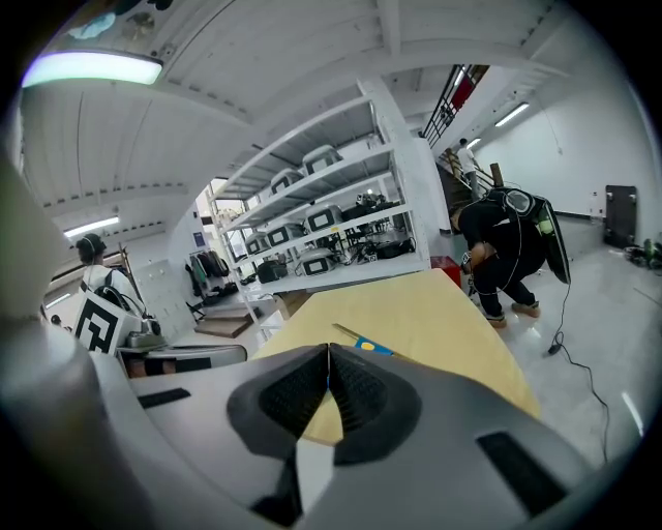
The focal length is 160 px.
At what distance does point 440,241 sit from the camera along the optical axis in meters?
1.267

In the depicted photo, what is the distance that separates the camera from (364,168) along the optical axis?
118.9 centimetres

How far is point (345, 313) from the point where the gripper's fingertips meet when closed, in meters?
0.413

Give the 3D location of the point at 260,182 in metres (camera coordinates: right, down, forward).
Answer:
(-0.842, -1.033, 1.659)

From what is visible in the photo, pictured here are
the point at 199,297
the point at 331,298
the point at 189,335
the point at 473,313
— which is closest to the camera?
the point at 473,313

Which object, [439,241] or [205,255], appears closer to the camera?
[439,241]

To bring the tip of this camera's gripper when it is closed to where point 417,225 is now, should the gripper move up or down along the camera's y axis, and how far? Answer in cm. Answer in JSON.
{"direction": "up", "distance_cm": 33.8}

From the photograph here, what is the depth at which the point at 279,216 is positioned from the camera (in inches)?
76.61

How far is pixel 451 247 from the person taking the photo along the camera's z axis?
7.575 feet

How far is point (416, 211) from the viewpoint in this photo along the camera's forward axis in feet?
2.976

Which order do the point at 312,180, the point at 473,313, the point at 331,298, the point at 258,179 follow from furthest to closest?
1. the point at 258,179
2. the point at 312,180
3. the point at 331,298
4. the point at 473,313

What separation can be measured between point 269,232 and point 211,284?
3.876m

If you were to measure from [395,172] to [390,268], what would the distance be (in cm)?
88.0

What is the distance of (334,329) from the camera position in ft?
1.426

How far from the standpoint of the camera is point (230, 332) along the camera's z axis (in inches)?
83.62

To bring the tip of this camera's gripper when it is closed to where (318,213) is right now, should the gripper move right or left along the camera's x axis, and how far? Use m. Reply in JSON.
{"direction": "left", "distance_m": 0.099}

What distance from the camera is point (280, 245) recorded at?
1354 millimetres

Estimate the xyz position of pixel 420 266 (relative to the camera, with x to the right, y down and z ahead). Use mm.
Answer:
(638, -14, 1019)

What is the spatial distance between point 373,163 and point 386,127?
0.328 meters

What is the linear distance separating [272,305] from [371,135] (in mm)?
2714

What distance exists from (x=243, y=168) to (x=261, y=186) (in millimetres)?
605

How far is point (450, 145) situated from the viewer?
11.135 feet

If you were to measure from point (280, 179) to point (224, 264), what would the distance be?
4118mm

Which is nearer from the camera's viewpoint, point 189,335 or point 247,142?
point 247,142

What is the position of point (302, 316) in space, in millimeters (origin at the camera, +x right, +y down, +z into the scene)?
(-108, 186, 592)

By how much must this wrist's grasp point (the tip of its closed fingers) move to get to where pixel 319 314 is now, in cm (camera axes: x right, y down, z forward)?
(-3.3, 11.4, 45.3)

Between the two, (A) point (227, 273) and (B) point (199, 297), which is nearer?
(B) point (199, 297)
